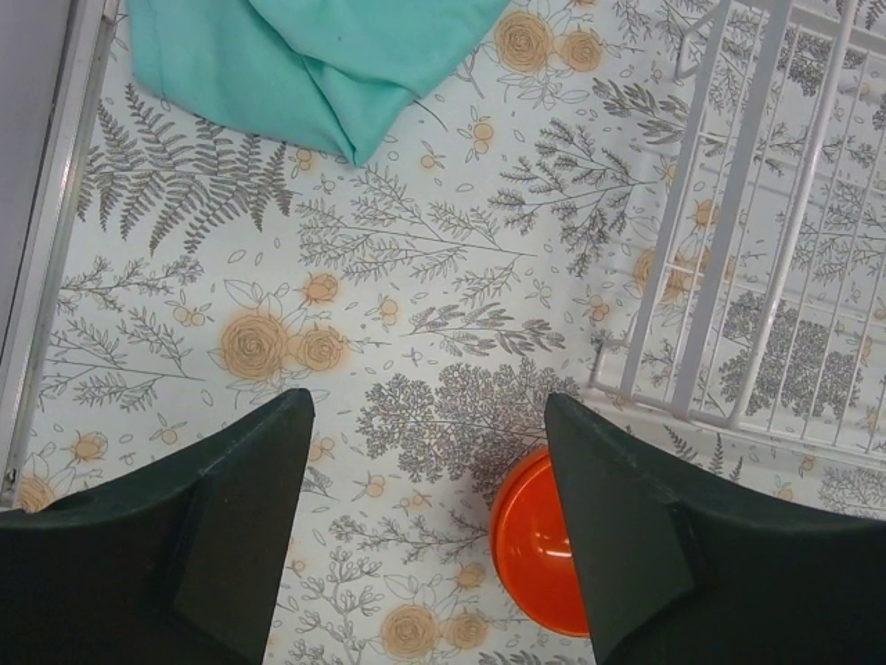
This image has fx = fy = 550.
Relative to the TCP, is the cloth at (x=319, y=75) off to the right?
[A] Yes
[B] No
[B]
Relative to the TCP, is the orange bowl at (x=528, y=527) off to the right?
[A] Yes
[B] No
[A]
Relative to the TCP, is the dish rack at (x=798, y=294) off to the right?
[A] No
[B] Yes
[B]
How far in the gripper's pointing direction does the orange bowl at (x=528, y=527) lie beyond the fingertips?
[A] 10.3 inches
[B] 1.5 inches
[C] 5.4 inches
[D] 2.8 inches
[B]
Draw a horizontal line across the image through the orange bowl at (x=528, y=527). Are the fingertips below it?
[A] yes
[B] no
[B]
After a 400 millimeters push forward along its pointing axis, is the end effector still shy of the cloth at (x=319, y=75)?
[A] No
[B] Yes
[A]
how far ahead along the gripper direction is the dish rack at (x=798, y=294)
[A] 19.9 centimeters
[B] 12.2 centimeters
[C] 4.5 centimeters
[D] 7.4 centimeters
[A]
